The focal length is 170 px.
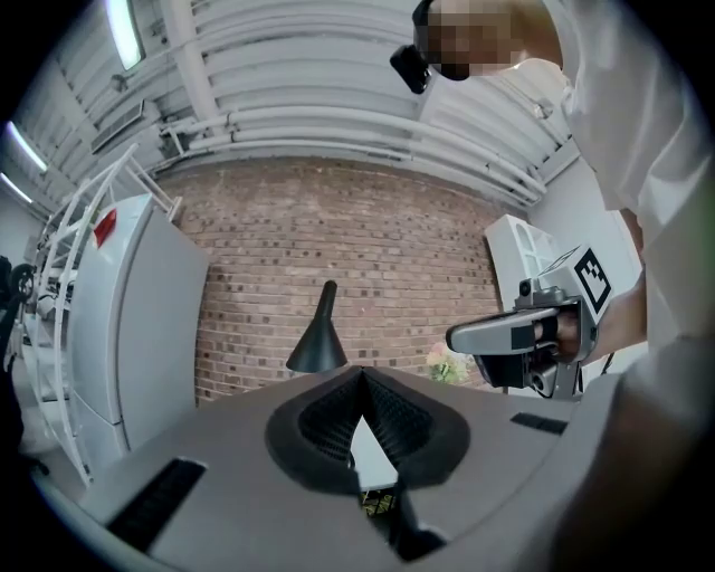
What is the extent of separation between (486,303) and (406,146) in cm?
145.9

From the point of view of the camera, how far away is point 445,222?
51.11 inches

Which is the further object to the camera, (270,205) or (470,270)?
(470,270)

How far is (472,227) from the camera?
53.46 inches

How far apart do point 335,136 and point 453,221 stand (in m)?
1.211

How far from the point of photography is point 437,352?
1.470 feet

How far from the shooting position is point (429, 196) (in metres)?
1.365

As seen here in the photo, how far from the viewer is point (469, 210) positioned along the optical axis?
4.683ft

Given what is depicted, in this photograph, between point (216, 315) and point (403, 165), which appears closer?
point (216, 315)

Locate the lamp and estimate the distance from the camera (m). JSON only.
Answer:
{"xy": [320, 340], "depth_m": 0.378}

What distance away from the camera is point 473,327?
13.6 centimetres

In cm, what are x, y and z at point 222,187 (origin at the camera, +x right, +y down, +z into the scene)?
(-112.4, -80.3, 104.9)

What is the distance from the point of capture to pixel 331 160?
4.257 feet

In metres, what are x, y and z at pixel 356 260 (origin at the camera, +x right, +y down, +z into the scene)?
(-0.015, -0.149, 1.058)

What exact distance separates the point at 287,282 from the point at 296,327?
0.894ft

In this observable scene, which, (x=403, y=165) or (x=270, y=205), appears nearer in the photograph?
(x=270, y=205)

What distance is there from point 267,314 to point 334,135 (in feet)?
4.573

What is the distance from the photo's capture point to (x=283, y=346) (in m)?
0.850
